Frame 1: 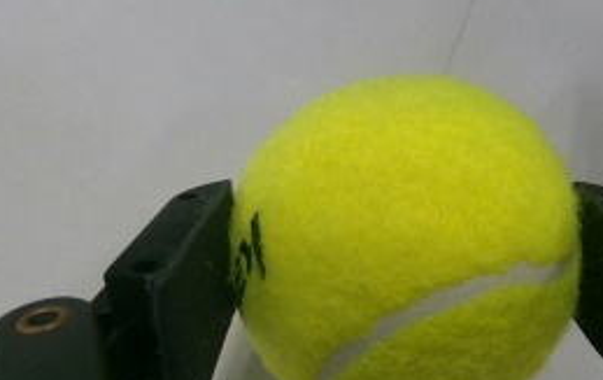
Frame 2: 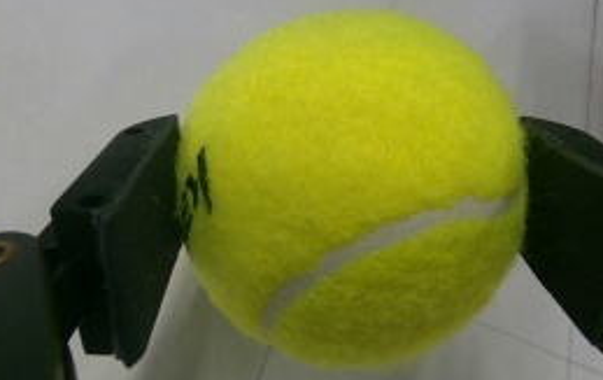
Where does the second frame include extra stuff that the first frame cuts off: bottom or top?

Bottom.

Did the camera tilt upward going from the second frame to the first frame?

Yes.

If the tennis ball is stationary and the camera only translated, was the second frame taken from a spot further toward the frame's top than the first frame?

No.

